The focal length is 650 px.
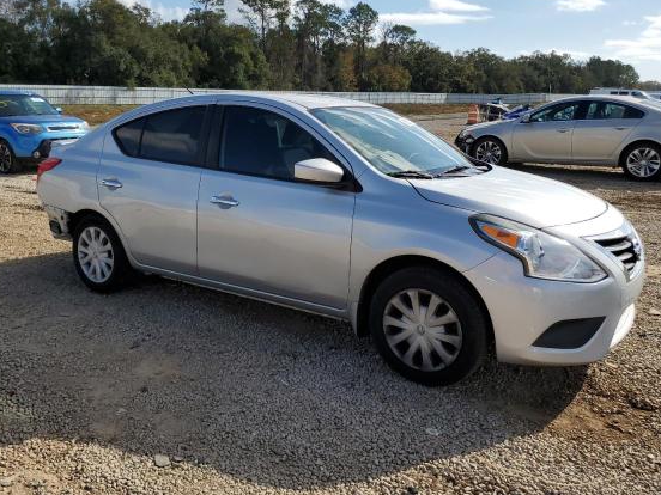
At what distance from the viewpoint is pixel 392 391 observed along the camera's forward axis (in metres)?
3.89

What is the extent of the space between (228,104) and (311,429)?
2.51 metres

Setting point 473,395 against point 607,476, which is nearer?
point 607,476

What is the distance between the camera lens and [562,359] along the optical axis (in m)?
3.59

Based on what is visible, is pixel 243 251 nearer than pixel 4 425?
No

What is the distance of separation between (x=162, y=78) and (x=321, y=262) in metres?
62.7

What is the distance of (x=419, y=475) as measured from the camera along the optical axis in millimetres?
3116

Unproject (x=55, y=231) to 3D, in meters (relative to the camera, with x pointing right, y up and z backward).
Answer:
(-2.48, 0.15, -5.78)

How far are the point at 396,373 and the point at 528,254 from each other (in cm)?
113

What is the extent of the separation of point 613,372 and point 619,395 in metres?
0.31

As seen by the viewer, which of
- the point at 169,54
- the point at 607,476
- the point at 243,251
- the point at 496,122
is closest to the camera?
the point at 607,476

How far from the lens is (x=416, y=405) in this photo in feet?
12.2

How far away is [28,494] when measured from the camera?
9.58ft

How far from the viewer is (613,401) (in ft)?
12.7

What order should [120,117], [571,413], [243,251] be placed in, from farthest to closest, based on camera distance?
[120,117] → [243,251] → [571,413]

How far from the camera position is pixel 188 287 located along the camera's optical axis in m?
5.78

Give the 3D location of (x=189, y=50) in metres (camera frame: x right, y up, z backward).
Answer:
(-15.53, 21.74, -70.70)

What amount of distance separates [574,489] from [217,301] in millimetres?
3219

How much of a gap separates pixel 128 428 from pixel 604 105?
1155 cm

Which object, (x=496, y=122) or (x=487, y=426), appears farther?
(x=496, y=122)

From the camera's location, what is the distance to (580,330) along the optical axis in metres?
3.59

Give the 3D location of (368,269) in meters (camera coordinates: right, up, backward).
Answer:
(0.23, -0.14, -3.97)

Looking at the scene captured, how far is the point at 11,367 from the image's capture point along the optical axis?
4143 millimetres
